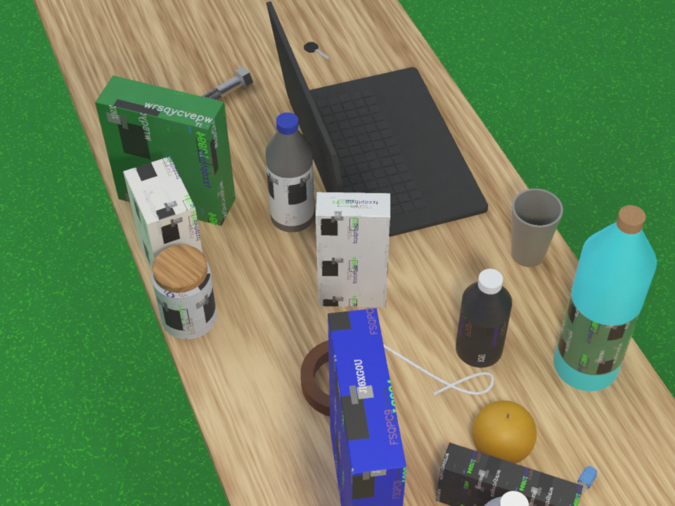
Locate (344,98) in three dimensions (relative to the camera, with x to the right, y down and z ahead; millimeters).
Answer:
(12, -250, 1822)

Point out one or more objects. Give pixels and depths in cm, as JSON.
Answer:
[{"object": "laptop", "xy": [382, 143], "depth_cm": 176.1}]

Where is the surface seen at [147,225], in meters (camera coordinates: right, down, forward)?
(-0.246, -0.036, 1.466)

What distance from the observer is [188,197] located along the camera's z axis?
1.492 meters

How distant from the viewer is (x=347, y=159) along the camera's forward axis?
1739 millimetres

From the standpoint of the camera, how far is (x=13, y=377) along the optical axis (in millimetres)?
2553

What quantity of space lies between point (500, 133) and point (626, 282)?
1.736 metres

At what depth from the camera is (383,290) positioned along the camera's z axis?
1.552m

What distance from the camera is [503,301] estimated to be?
1.434 metres

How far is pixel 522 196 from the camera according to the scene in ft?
5.184

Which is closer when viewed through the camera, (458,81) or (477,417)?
(477,417)

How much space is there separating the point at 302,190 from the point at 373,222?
0.649 feet

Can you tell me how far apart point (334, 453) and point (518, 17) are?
216.2 centimetres

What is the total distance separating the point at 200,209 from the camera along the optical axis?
5.450 feet

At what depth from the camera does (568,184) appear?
114.11 inches

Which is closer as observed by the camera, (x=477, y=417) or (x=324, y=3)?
(x=477, y=417)

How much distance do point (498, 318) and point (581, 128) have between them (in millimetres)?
1699

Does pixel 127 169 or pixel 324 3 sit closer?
pixel 127 169
